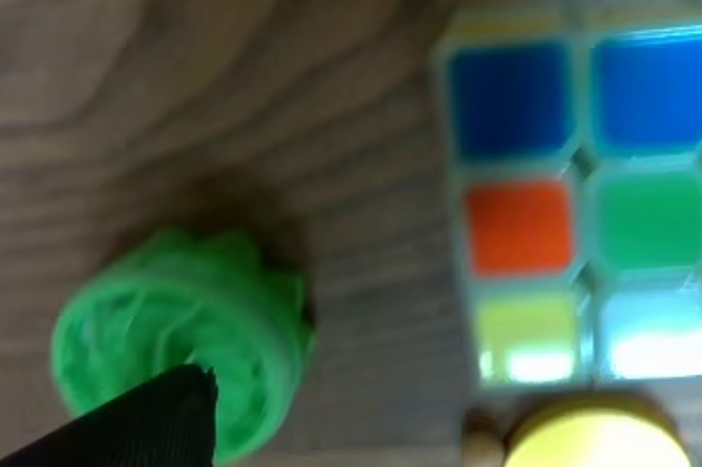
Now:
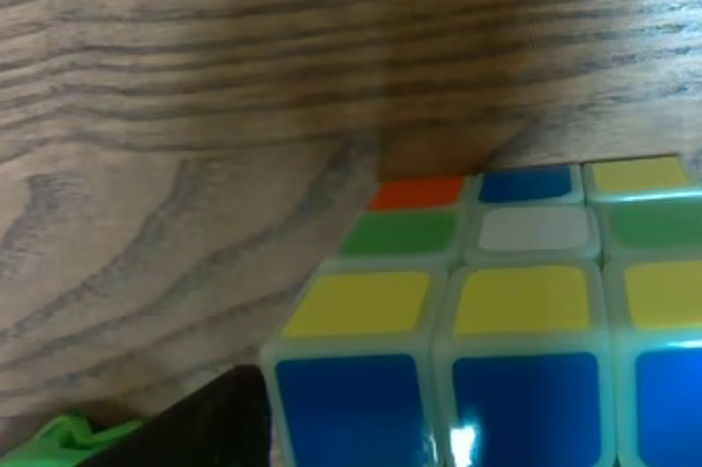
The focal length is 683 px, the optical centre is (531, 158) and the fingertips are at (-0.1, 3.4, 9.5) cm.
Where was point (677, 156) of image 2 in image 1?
out of view
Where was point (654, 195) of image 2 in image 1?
out of view
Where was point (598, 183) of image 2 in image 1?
out of view
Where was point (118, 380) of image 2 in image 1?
[219, 194]
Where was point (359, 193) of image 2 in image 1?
[448, 2]
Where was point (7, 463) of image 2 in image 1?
[125, 262]
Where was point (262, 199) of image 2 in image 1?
[356, 15]
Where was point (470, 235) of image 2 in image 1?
[572, 0]
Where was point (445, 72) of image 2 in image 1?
out of view
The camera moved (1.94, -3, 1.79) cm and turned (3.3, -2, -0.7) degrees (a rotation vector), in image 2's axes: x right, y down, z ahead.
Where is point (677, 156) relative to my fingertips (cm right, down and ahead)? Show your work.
Match in image 1: out of view, so can't triangulate
Depth ≈ 12.1 cm
Right of the camera = (x − centre x) × depth / focal length = (677 − 531) × 12.1 / 683 = 2.6 cm
Down from the camera = (y − centre y) × depth / focal length = (156 − 158) × 12.1 / 683 = 0.0 cm
Offset = (right, down, depth) − fingertips = (2.6, 0.0, 12.1) − (-0.1, 3.4, 9.5) = (2.7, -3.4, 2.6) cm
Between the fingers? no
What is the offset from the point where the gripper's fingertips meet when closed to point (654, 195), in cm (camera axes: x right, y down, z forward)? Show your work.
Match in image 1: out of view, so can't triangulate
Depth ≈ 10.3 cm
Right of the camera = (x − centre x) × depth / focal length = (654 − 531) × 10.3 / 683 = 1.9 cm
Down from the camera = (y − centre y) × depth / focal length = (195 − 158) × 10.3 / 683 = 0.6 cm
Offset = (right, down, depth) − fingertips = (1.9, 0.6, 10.3) − (-0.1, 3.4, 9.5) = (2.0, -2.8, 0.8) cm
Between the fingers? no
